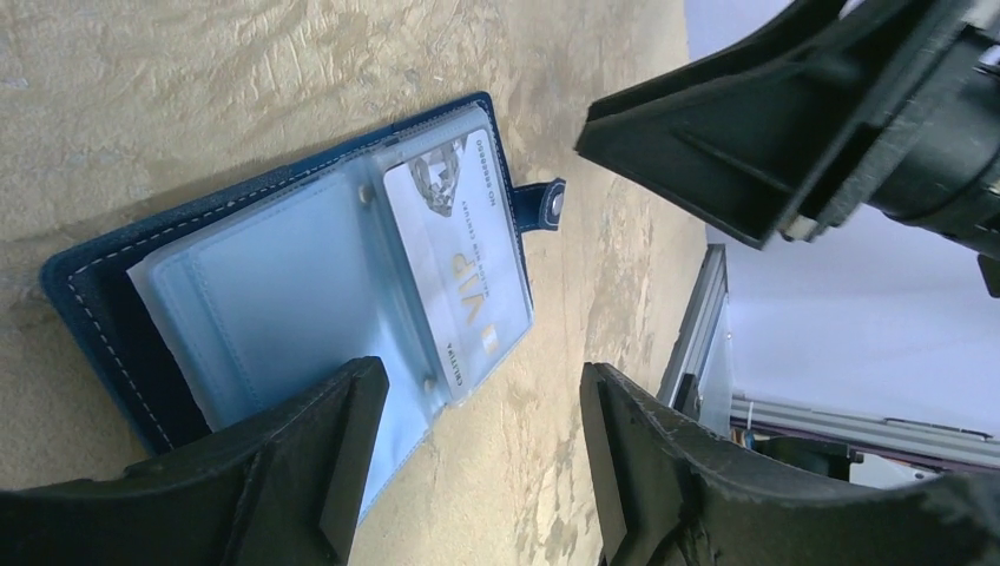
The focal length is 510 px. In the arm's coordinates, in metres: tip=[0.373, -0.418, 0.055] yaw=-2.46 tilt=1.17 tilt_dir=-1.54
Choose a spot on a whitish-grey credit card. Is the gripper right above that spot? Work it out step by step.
Whitish-grey credit card: at (446, 185)
Where the gripper would land: (407, 360)
Offset right in the image ~ 0.010 m
Offset up in the image ~ 0.057 m
Image right, in the arm's axes = (cos(yaw), sin(yaw)) = (cos(-2.46), sin(-2.46)) = (-0.777, -0.630)
Image up, in the arm's axes = (-sin(yaw), cos(yaw)) = (0.630, -0.777)
Move = offset right * image right + offset up * image up = 0.010 * (-0.777, -0.630) + 0.057 * (0.630, -0.777) = (0.028, -0.051) m
New position = tip + move = (0.373, -0.418) + (0.028, -0.051) = (0.401, -0.469) m
Length of the move = sqrt(0.028**2 + (-0.051)**2) = 0.058 m
Lined up (within 0.02 m)? 0.058 >= 0.02, so no
